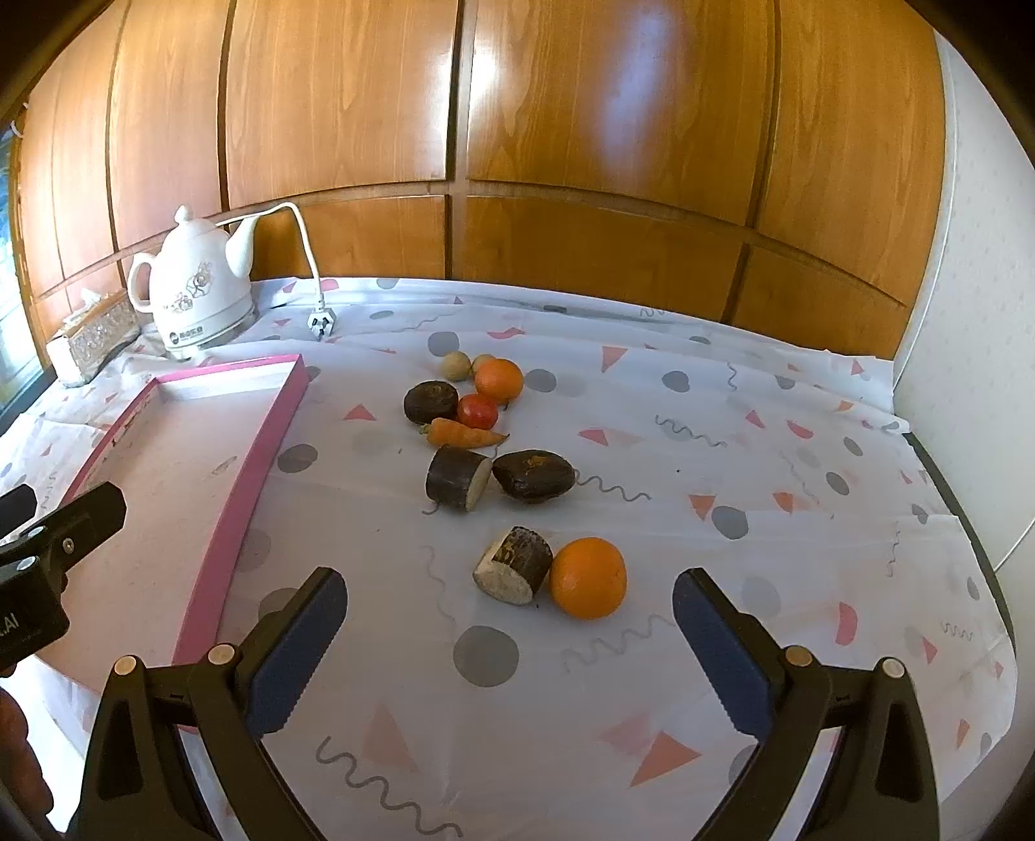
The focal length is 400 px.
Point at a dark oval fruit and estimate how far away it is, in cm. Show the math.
Pixel: (530, 474)
Opposite edges: (497, 480), (574, 471)
Apparent span = √((574 − 497)² + (480 − 471)²) = 78 px
Physical span ≈ 4.6 cm
Distance from the camera = focal length × physical span ÷ apparent span = 400 × 4.6 ÷ 78 = 23.6 cm
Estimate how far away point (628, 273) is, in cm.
46.5
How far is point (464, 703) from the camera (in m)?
0.148
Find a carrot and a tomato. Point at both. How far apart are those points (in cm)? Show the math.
Carrot: at (444, 430), depth ≈ 27.0 cm
Tomato: at (476, 410), depth ≈ 29.0 cm
Gap in the image plane ≈ 2.6 cm
Depth gap = 29.0 − 27.0 = 2.0 cm
Straight-line distance = √(gap in the image plane² + depth gap²) = √(2.6² + 2.0²) = 3.3 cm
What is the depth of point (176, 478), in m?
0.223
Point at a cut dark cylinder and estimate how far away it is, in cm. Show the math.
Pixel: (512, 567)
Opposite edges: (488, 549), (542, 581)
Apparent span = √((542 − 488)² + (581 − 549)²) = 63 px
Physical span ≈ 3.0 cm
Distance from the camera = focal length × physical span ÷ apparent span = 400 × 3.0 ÷ 63 = 19.0 cm
